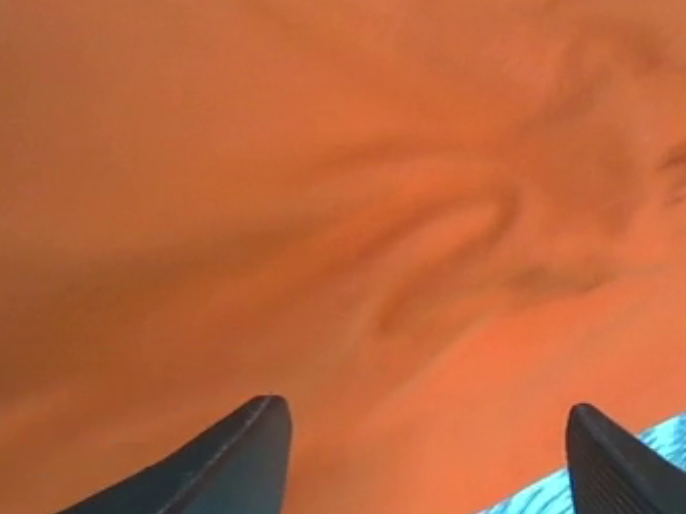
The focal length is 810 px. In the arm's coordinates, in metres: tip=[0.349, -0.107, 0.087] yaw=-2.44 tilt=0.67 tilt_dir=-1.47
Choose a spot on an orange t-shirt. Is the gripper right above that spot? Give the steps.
Orange t-shirt: pixel (437, 134)
Spot straight below the gripper: (311, 305)
Offset right in the picture ≈ 0.035 m
Offset up in the picture ≈ 0.043 m
Picture right, in the arm's axes = (cos(yaw), sin(yaw)) = (cos(-2.44), sin(-2.44)) = (-0.764, -0.645)
Picture up, in the arm's axes = (-sin(yaw), cos(yaw)) = (0.645, -0.764)
Move = offset right · picture right + offset up · picture up = 0.035 · (-0.764, -0.645) + 0.043 · (0.645, -0.764) = (0.001, -0.055) m
Target = tip + move = (0.349, -0.107) + (0.001, -0.055) = (0.350, -0.162) m
Distance to move = √(0.001² + (-0.055)²) = 0.055 m
Lined up (within 0.02 m)? 0.055 ≥ 0.02, so no
